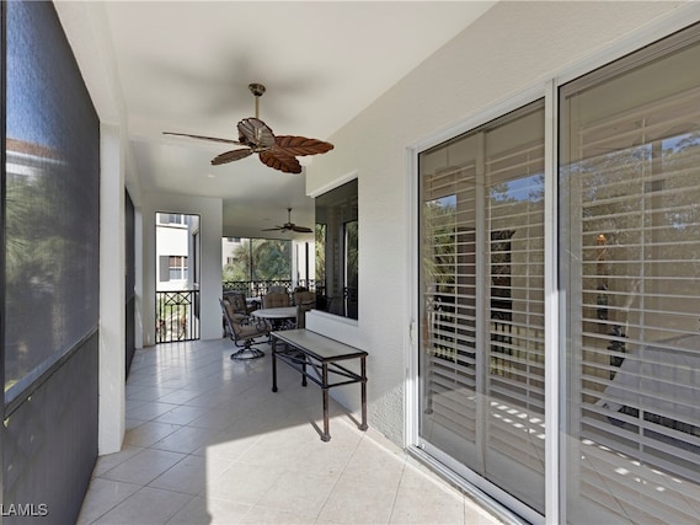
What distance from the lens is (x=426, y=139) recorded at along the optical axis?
2.44 m

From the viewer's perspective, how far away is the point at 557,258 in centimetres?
163

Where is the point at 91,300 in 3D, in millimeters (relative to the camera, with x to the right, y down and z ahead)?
(-1660, 245, 2336)

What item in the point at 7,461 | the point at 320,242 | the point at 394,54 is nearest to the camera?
the point at 7,461

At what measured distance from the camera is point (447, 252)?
2.33 metres

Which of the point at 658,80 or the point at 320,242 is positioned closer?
the point at 658,80

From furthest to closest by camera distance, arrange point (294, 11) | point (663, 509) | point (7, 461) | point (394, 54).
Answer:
point (394, 54)
point (294, 11)
point (663, 509)
point (7, 461)

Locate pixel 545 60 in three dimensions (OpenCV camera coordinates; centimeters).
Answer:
(90, -93, 163)

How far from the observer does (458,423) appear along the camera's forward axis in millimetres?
2231

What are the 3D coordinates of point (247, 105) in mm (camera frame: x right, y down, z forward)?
(-871, -1347, 3080)

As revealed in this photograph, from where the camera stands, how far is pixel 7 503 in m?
1.04

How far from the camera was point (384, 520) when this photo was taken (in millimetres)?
1888

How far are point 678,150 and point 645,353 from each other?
75 cm

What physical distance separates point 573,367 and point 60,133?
8.42 ft

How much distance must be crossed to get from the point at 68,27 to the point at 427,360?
271cm

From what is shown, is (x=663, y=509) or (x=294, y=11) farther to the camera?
(x=294, y=11)

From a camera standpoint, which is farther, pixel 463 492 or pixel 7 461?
pixel 463 492

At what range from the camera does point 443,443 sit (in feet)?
7.70

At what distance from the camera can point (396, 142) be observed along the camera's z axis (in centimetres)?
269

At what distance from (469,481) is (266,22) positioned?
2907 mm

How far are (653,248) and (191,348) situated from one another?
6320mm

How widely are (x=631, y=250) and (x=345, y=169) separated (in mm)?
2514

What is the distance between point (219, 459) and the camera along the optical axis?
2.53 meters
